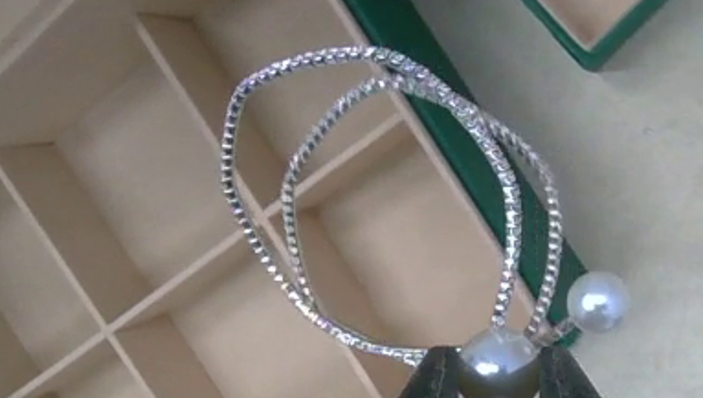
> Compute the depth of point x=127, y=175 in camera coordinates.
0.333 metres
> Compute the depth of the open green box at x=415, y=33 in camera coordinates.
0.265 metres
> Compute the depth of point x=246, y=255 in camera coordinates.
0.315 metres
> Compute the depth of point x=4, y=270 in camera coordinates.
0.365 metres
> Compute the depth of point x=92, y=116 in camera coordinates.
0.335 metres
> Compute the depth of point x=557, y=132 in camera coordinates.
0.267 metres
